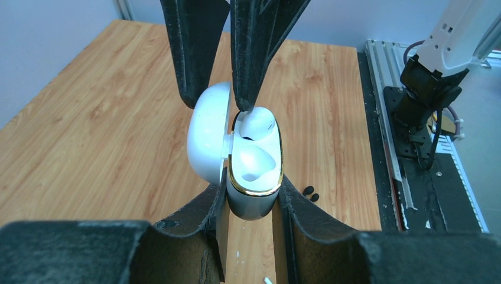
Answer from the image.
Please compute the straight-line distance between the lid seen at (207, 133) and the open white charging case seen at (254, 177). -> 2.5 cm
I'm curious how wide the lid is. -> 1.4 cm
